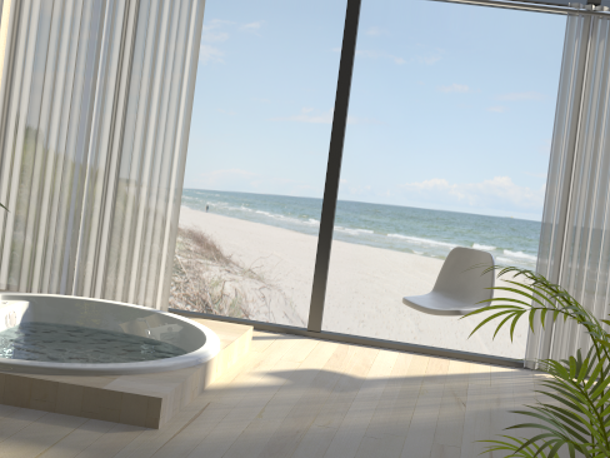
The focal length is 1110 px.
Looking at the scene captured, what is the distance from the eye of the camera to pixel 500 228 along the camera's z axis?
54.1ft

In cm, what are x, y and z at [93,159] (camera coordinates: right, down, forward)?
(-126, -42, 664)

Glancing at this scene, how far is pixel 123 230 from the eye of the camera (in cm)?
659

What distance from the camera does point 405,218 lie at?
54.9 feet

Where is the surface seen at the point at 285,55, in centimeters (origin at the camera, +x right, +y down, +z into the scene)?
(-29, -260, 1648)

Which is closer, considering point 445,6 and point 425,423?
point 425,423

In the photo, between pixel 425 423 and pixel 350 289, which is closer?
pixel 425 423

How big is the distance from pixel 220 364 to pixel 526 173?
11618 mm

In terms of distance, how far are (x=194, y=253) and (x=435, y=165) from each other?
3.83 metres

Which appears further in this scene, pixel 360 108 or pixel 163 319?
pixel 360 108

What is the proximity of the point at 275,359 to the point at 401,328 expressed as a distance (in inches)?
438

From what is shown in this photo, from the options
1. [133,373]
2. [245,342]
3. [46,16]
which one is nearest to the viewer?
[133,373]

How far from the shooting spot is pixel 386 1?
647 inches

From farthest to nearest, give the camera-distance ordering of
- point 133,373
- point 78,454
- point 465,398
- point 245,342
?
point 245,342
point 465,398
point 133,373
point 78,454

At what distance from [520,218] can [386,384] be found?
36.6 ft

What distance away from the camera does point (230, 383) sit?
5.32 meters

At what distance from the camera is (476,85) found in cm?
1638

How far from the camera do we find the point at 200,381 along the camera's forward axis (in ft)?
16.6

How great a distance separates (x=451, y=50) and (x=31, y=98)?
10.7m

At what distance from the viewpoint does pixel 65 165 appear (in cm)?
663

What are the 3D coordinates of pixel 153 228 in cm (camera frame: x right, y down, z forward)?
(-89, -1, 656)

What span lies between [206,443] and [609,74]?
3147 mm

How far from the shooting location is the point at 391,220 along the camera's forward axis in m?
16.7
